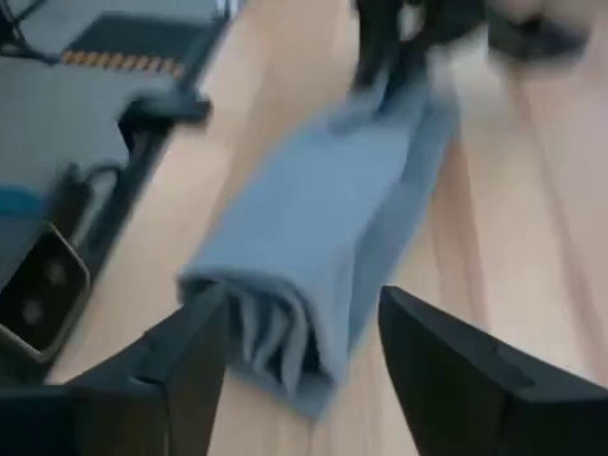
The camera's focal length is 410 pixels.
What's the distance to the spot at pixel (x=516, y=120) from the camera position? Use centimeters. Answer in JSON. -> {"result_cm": 26.3}
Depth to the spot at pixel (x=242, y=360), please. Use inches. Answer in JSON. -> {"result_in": 6.2}
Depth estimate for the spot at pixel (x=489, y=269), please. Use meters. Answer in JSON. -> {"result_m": 0.197}
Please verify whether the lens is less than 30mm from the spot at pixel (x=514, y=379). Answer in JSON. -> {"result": false}
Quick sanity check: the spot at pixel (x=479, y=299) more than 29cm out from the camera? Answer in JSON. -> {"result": false}
